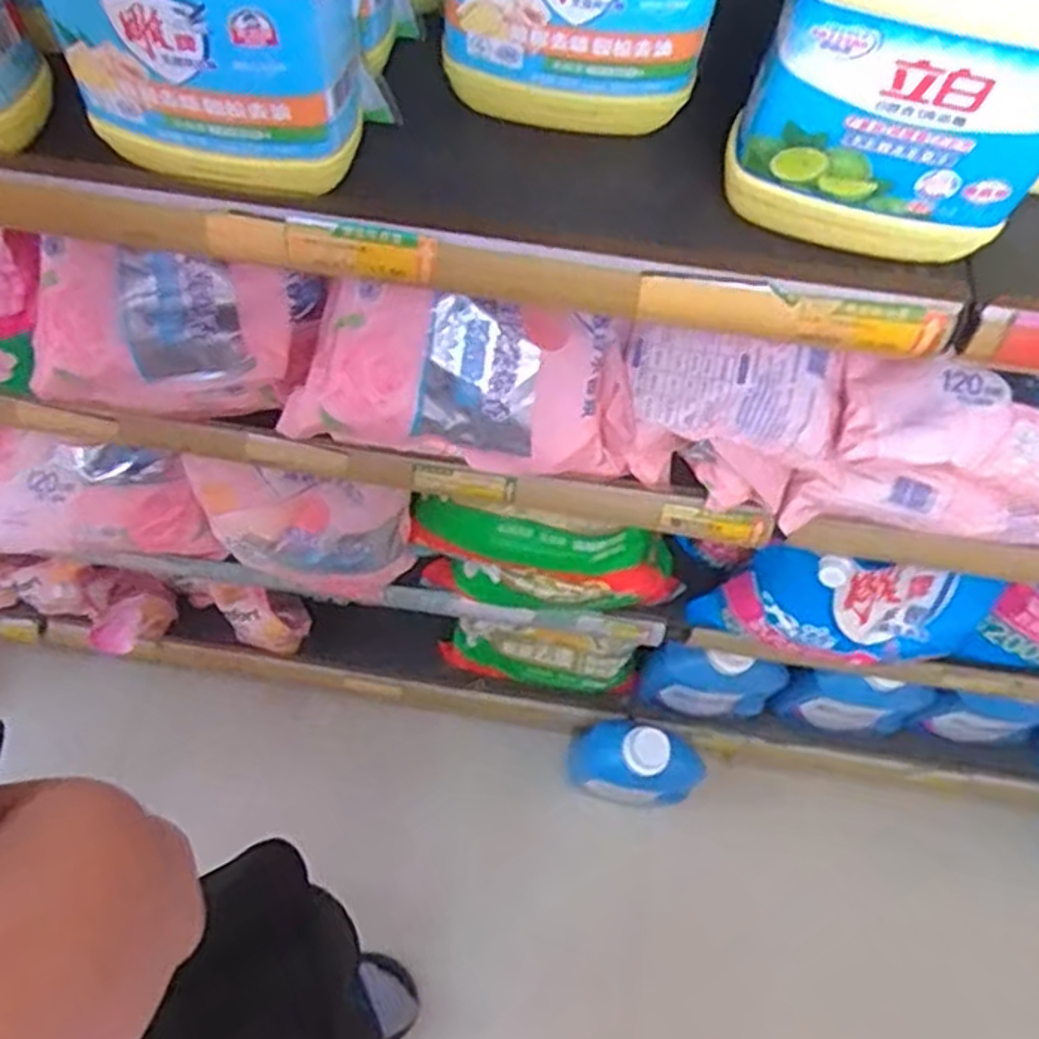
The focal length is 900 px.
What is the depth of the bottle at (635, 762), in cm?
126.6
